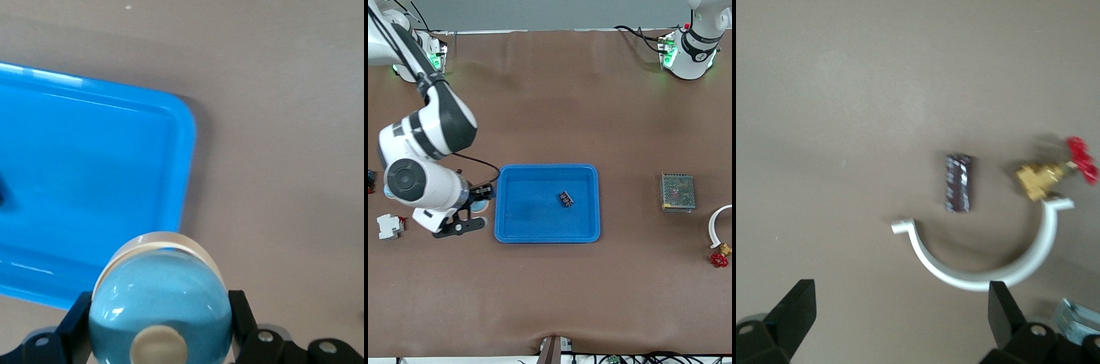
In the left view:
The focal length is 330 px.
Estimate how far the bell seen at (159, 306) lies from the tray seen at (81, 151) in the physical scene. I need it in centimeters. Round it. ~26 centimeters
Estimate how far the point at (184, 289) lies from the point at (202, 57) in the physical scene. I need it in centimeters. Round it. ~25 centimeters
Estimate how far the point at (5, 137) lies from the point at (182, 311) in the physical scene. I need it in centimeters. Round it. ~32 centimeters
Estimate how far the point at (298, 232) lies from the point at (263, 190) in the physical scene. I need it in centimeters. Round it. ~6 centimeters
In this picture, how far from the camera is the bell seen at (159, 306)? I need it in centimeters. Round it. ~12 centimeters
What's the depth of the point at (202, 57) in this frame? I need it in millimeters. ~307 millimeters
